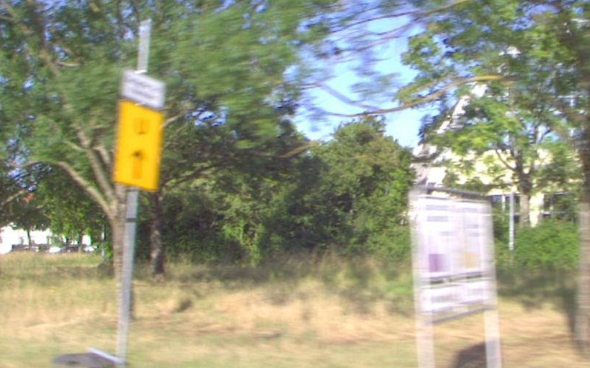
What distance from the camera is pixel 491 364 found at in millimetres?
9126

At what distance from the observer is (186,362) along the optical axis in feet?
29.9

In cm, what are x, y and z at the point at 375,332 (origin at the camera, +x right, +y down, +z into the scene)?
(140, 247, 1216)

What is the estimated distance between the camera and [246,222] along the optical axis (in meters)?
38.5

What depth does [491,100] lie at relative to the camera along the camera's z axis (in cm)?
2734

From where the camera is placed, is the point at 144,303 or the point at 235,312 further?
the point at 144,303

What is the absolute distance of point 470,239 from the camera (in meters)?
7.21

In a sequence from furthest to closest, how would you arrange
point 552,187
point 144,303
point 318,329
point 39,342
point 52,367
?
point 552,187
point 144,303
point 318,329
point 39,342
point 52,367

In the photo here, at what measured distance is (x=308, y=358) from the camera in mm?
9445

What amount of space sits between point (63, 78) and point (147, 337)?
447 centimetres

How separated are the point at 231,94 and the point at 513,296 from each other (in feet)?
32.2

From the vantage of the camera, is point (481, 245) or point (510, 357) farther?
point (510, 357)

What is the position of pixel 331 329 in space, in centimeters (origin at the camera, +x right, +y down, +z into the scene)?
(64, 241, 1210)

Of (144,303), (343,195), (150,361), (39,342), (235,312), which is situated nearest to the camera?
(150,361)

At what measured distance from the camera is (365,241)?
3374 centimetres

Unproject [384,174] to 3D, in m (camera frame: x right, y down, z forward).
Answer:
(4.38, -0.41, 35.01)

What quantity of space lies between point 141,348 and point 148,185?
2.63m

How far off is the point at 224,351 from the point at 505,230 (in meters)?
21.1

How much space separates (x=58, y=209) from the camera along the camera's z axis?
97.5 ft

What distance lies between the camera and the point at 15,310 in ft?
52.2

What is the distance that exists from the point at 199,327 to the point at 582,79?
26.3 feet

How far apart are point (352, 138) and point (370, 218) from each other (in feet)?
12.3

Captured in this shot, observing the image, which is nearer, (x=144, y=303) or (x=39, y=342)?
(x=39, y=342)
